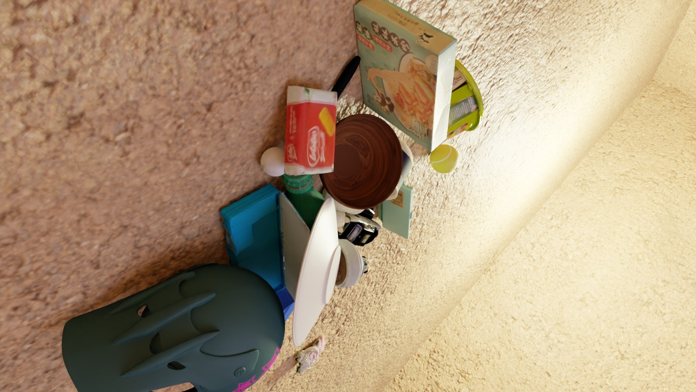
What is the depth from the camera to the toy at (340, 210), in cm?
87.6
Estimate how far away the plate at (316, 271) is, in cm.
76.4
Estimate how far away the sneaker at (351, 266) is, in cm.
93.8
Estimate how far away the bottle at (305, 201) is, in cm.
79.0
